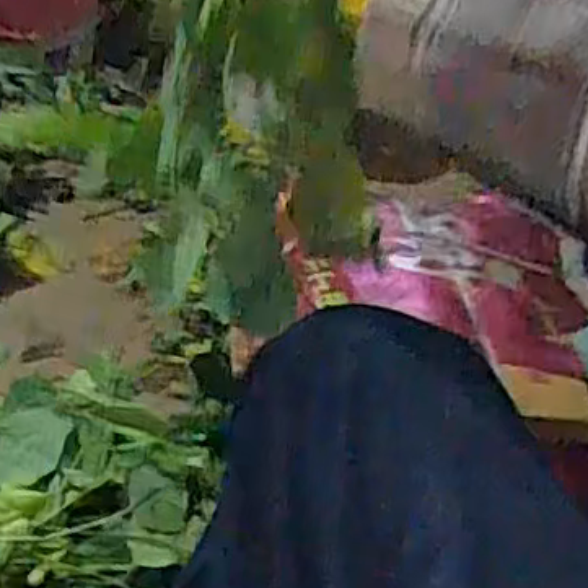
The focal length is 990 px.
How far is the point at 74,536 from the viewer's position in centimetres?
80.9

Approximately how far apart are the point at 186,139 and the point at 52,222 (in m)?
0.71

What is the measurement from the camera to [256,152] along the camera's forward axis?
2.121 feet

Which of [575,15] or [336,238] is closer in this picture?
[575,15]

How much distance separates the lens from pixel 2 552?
29.97 inches

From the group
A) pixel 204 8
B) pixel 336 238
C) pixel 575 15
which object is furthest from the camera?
pixel 336 238

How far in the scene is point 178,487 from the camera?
2.919 ft

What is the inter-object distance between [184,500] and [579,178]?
1.805 ft

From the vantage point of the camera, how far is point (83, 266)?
50.75 inches

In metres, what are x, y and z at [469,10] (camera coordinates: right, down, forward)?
(0.066, -0.109, 0.422)

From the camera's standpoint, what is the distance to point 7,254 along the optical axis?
122.5 cm

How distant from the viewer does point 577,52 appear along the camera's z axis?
40.7cm

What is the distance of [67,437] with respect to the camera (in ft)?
2.87

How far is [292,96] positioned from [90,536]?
1.388ft

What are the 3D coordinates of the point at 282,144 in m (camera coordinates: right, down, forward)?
(-0.010, -0.091, 0.638)

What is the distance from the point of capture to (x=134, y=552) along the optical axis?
0.83 m

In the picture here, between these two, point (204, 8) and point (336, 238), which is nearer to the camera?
point (204, 8)

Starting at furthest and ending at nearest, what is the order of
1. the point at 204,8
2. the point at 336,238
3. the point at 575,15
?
1. the point at 336,238
2. the point at 204,8
3. the point at 575,15

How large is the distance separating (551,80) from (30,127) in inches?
41.90

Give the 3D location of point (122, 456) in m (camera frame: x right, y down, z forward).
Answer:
(-0.156, 0.148, 0.888)

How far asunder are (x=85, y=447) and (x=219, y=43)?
17.30 inches

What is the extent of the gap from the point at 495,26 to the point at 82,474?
0.57 m

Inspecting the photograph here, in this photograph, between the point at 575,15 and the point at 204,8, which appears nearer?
the point at 575,15
